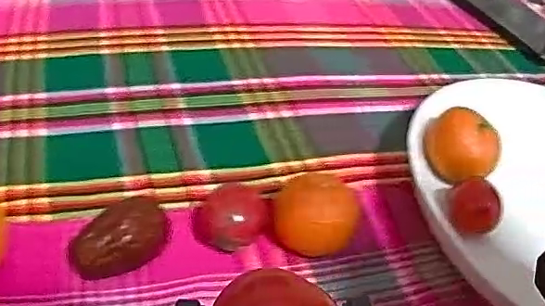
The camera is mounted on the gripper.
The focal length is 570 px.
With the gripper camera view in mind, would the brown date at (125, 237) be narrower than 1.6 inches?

yep

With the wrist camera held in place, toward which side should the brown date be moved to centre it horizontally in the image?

right

